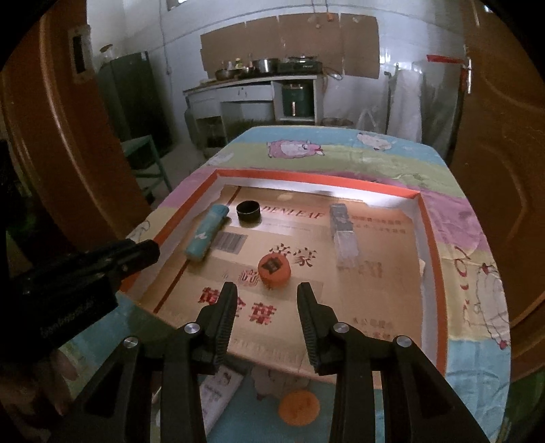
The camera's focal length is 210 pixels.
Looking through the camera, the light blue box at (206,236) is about 23cm away.
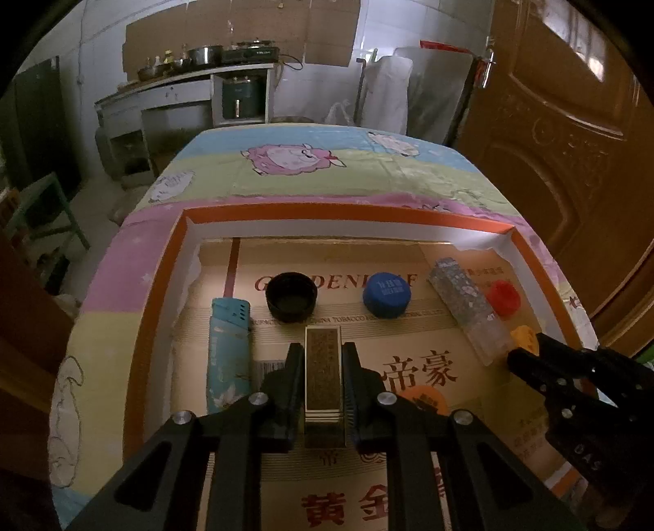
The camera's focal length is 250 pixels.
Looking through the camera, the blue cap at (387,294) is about 15cm away.
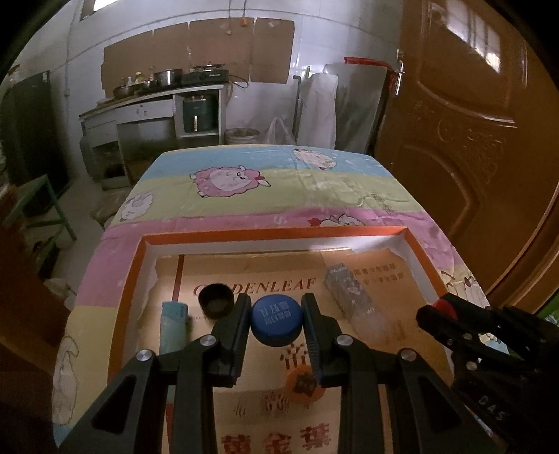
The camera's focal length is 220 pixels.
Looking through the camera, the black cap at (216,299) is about 17cm away.
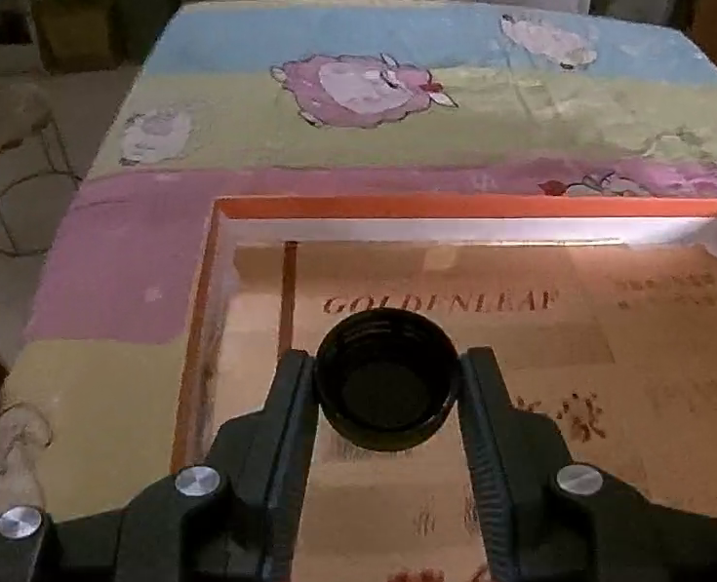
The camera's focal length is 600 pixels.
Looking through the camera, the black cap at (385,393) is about 13cm away.
